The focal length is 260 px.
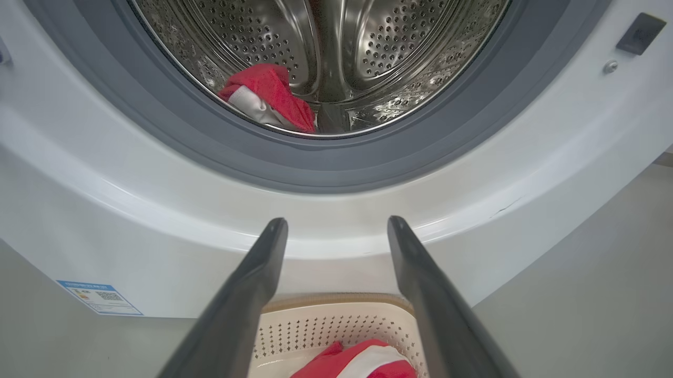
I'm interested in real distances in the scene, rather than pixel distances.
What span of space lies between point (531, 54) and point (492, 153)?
73mm

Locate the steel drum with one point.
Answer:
(336, 46)

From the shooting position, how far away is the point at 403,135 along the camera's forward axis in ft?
0.738

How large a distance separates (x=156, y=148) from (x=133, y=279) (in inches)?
8.13

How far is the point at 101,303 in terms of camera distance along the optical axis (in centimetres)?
34.8

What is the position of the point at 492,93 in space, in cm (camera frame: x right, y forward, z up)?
(10.8, 17.4, 6.2)

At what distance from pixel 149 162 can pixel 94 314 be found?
0.388 meters

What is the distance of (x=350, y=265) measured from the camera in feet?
0.932

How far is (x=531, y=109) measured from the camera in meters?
0.172

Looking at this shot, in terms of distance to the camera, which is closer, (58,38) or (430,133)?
(58,38)

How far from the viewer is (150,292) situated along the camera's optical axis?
1.054 ft

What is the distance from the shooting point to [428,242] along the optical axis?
25.8 cm

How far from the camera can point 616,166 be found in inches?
7.43

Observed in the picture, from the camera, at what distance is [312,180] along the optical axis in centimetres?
22.1

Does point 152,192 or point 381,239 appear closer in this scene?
point 152,192

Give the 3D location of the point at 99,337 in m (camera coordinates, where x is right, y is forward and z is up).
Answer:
(-0.358, 0.370, -0.234)

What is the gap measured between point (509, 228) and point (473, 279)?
116 mm

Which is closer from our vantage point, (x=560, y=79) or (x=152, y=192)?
(x=560, y=79)
